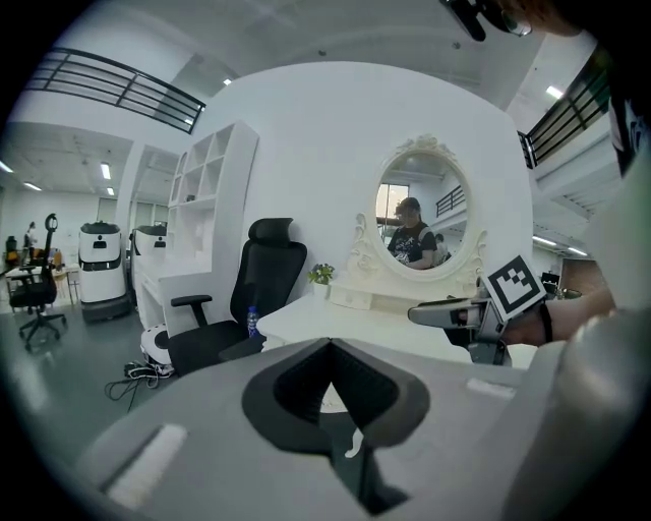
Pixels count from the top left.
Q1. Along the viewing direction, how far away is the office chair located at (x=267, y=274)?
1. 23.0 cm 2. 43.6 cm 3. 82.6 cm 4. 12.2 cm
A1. 3

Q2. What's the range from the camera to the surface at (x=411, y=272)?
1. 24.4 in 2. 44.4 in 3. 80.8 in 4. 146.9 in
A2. 1

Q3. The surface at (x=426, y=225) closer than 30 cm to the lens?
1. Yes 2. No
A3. 2

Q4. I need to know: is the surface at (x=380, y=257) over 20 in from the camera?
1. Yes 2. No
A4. 1

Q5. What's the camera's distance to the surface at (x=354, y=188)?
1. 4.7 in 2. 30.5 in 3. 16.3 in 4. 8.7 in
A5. 2

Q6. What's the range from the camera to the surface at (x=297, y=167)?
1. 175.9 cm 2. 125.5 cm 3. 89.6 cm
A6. 3

